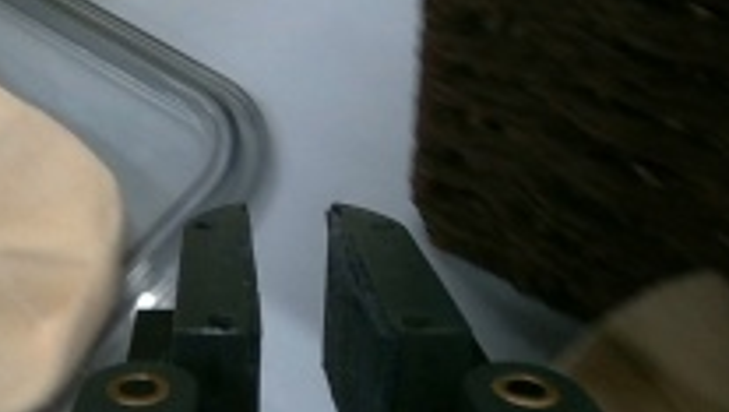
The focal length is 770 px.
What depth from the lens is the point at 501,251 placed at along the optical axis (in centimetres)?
15.9

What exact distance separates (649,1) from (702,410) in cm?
5.2

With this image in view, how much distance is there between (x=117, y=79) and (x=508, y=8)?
0.392ft

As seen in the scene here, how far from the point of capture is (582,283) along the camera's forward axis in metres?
0.151

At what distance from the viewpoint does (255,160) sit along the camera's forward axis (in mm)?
182

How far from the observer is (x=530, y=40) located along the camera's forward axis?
0.117 meters

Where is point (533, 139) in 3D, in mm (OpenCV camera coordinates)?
(27, -11, 133)

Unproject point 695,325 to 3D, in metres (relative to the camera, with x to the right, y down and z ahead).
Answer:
(0.043, 0.016, 0.112)

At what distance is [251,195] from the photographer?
17.7 cm

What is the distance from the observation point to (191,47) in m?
0.205

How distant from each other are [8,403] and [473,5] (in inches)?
4.22

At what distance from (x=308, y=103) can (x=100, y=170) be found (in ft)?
0.184

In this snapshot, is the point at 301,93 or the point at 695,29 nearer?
the point at 695,29

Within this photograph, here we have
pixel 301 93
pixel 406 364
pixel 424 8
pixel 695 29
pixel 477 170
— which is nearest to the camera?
pixel 406 364

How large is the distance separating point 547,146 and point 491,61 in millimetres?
18

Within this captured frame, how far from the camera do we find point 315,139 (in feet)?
0.616

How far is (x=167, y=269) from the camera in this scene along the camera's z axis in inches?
6.47

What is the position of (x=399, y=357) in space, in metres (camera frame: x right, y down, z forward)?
(0.003, 0.014, 0.070)

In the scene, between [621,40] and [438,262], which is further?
[438,262]

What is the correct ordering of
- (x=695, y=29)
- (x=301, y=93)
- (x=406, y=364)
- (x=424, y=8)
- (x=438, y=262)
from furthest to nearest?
(x=301, y=93)
(x=438, y=262)
(x=424, y=8)
(x=695, y=29)
(x=406, y=364)

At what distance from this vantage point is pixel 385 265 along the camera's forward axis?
83 mm

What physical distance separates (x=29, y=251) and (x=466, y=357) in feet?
0.371

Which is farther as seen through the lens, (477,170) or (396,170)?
(396,170)
